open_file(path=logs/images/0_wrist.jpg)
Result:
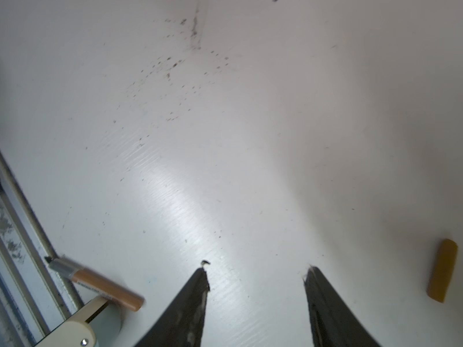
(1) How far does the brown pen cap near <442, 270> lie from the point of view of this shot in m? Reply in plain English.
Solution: Somewhere near 0.169 m.
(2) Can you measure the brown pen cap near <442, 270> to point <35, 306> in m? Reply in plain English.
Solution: That's roughly 0.440 m.
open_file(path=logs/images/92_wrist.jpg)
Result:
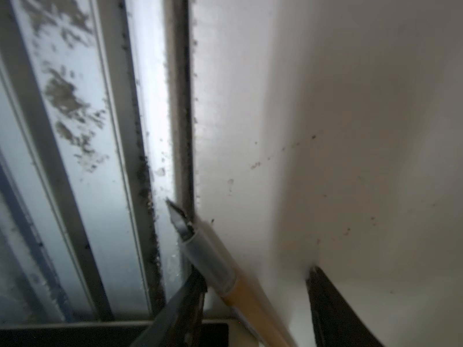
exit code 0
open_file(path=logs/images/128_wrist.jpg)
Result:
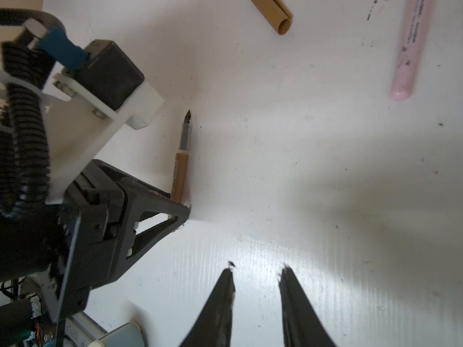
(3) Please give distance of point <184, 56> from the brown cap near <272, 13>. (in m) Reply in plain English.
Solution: I get 0.116 m.
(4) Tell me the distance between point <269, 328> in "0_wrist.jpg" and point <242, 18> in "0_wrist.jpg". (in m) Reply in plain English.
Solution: About 0.325 m, straight-line.
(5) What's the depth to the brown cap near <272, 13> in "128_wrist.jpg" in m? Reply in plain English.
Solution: The depth is 0.155 m.
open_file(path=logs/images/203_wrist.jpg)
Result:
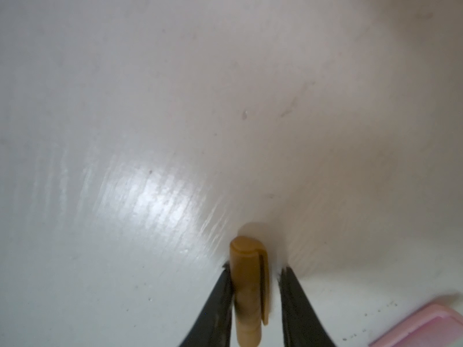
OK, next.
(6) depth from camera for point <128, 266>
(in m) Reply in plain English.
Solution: Point <128, 266> sits about 0.097 m away.
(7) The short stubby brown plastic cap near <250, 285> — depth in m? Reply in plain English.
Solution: The short stubby brown plastic cap near <250, 285> sits about 0.086 m away.
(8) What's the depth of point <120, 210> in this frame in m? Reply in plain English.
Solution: Estimated at 0.086 m.
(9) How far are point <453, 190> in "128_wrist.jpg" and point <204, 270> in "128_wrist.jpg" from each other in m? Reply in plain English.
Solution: My estimate is 0.196 m.
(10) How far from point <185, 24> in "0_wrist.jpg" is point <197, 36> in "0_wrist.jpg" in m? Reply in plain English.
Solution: Somewhere around 0.020 m.
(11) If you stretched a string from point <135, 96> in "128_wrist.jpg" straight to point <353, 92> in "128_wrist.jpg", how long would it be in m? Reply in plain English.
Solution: 0.146 m or so.
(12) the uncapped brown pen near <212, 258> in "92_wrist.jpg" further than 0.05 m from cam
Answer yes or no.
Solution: Yes.
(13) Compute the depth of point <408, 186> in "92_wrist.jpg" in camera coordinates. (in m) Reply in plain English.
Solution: It's about 0.066 m away.
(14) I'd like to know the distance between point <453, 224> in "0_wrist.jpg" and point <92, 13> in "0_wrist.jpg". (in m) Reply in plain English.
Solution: Estimated: 0.465 m.
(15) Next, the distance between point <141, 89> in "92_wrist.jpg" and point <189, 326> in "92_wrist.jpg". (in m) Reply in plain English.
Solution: 0.082 m or so.
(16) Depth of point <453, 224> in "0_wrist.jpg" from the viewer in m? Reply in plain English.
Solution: Depth: 0.175 m.
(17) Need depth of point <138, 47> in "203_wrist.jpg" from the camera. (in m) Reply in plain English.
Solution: Around 0.065 m.
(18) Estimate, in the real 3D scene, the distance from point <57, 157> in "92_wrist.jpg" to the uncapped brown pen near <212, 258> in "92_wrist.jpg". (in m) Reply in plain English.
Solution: Looks like 0.065 m.
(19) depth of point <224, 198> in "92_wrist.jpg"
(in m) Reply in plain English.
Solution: 0.078 m or so.
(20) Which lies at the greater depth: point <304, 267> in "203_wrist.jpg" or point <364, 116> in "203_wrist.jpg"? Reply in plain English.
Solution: It would be point <304, 267> in "203_wrist.jpg".
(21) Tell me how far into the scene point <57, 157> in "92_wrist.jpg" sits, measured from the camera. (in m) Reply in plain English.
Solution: 0.076 m or so.
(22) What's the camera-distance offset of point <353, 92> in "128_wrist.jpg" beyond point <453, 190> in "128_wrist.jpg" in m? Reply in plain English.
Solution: Roughly 0.031 m farther from the camera.
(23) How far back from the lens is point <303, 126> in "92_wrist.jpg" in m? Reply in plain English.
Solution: 0.062 m from the camera.
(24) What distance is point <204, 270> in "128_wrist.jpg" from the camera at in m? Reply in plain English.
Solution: Roughly 0.196 m from the viewpoint.
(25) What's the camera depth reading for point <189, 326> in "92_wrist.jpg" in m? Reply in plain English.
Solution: Approximately 0.080 m.
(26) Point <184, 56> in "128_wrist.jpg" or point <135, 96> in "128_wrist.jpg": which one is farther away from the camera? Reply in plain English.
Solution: Point <184, 56> in "128_wrist.jpg", I'd say.
